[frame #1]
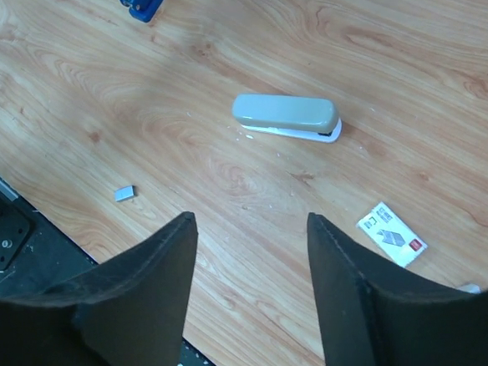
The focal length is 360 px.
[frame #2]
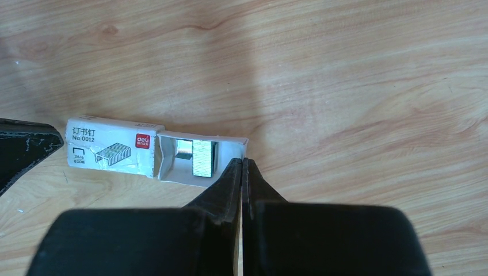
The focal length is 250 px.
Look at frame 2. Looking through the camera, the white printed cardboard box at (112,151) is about 14.6 cm away.
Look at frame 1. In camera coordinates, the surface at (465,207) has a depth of 31.4 cm.
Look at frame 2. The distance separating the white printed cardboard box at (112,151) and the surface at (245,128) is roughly 8.2 cm.
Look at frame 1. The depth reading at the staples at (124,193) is 41.2 cm.
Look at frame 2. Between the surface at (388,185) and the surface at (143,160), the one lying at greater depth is the surface at (388,185).
